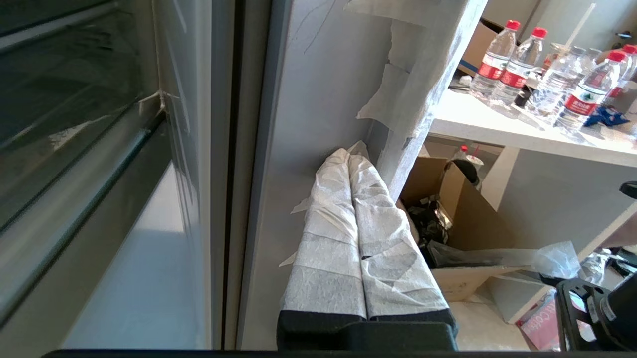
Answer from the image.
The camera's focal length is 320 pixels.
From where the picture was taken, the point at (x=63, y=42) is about 17 in away.
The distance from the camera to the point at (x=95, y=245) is 18 in.
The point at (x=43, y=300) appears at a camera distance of 14 in.
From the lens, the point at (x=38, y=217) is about 15 in away.
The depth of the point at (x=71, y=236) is 17 in.
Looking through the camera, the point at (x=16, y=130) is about 14 in away.
